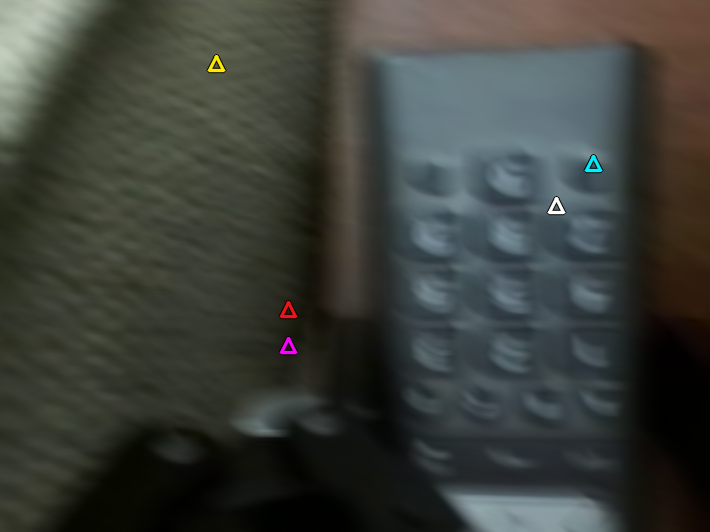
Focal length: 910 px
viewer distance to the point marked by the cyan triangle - 15.1 centimeters.
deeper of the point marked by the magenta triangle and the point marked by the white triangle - The point marked by the magenta triangle.
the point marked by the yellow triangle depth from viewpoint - 15.5 centimeters.
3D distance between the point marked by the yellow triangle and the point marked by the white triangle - 6.2 centimeters.
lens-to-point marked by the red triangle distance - 17.7 centimeters.
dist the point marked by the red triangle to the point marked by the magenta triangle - 0.7 centimeters.
